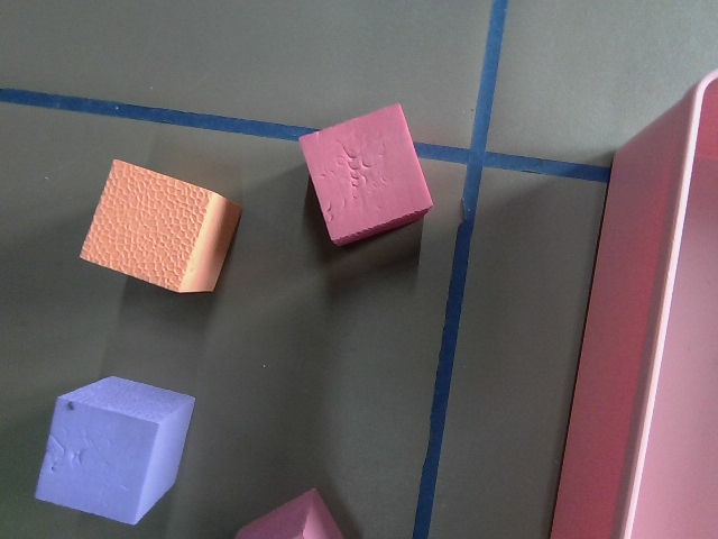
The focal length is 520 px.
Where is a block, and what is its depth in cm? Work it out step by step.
Position in the image: (118, 429)
Edges: (97, 513), (130, 380)
Size in pixels = √((130 − 97)² + (513 − 380)²) = 137 px
True size ≈ 8.1 cm
Depth = focal length × true size ÷ size in pixels = 520 × 8.1 ÷ 137 = 30.7 cm
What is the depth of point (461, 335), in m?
0.34
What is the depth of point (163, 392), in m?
0.34
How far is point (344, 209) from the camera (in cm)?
28.9
